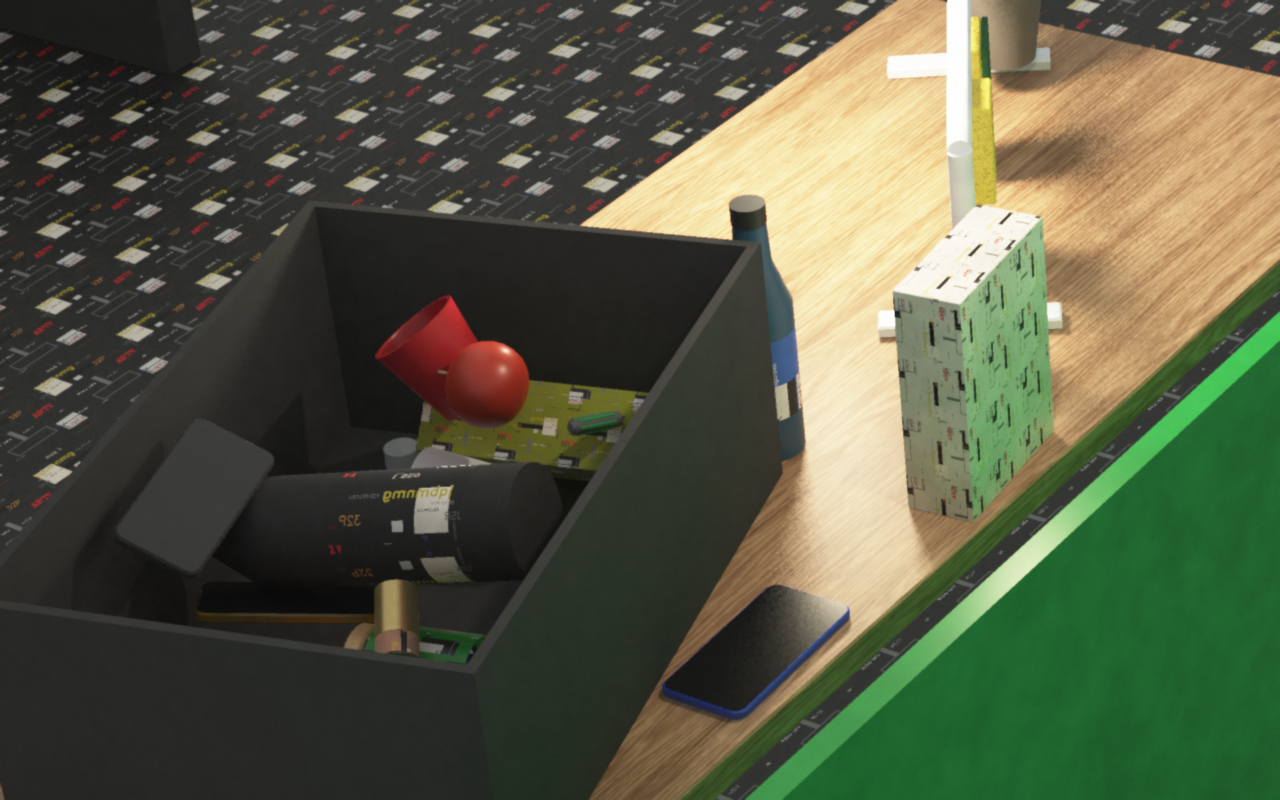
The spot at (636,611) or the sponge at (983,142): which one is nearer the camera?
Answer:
The spot at (636,611).
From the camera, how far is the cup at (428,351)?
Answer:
9.7 ft.
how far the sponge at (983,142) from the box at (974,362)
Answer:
1.3 ft.
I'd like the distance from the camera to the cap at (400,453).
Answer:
10.3 ft.
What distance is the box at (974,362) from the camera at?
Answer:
9.7 ft.
